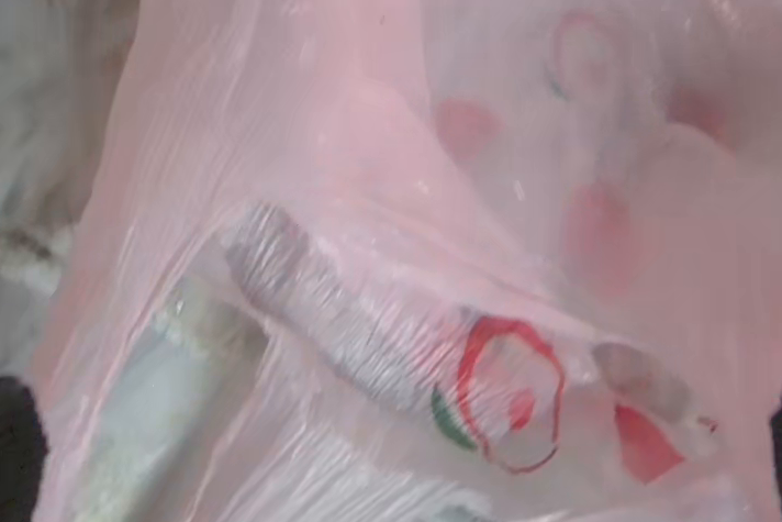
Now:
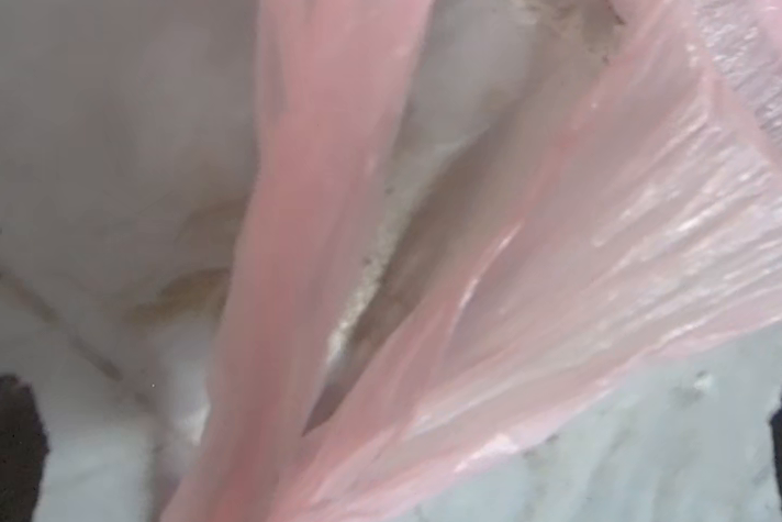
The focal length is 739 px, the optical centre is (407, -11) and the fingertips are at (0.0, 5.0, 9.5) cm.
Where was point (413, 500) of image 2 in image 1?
out of view
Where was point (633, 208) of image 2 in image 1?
[261, 498]
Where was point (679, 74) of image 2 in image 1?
[286, 403]
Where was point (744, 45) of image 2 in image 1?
[360, 338]
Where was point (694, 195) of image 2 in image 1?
[301, 480]
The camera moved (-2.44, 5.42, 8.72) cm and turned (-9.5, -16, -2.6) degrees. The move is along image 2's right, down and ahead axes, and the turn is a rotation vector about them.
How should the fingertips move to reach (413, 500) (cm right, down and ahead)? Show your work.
Same point in image 1: out of view, so can't triangulate
Estimated depth ≈ 12.9 cm
Right of the camera ≈ 0.1 cm
Down from the camera ≈ 8.3 cm
From the fingertips = (right, down, depth) − fingertips = (0.1, 8.3, 12.9) − (0.0, 5.0, 9.5) = (0.1, 3.3, 3.4) cm
Between the fingers? no
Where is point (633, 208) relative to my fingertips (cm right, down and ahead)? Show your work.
Same point in image 1: (261, 498)
Lens distortion: small
Corrected for the turn = (261, 498) rotated by (9.5, 16, 2.6) degrees = (456, 325)
Shift in x = 456 − 633 = -177 px
Pixels from centre = 456 − 407 = 49 px
Depth = (focal length × move right − pixels from centre × move ahead) ÷ shift = (739 × (-2.44) − 49 × 8.72) ÷ (-177) = (-1803.16 − 427.28) ÷ (-177) = -2230.44 ÷ (-177) = 12.6 cm
Right of the camera ≈ 3.8 cm
Down from the camera ≈ 3.5 cm
From the fingertips = (right, down, depth) − fingertips = (3.8, 3.5, 12.6) − (0.0, 5.0, 9.5) = (3.8, -1.5, 3.1) cm
Between the fingers? no
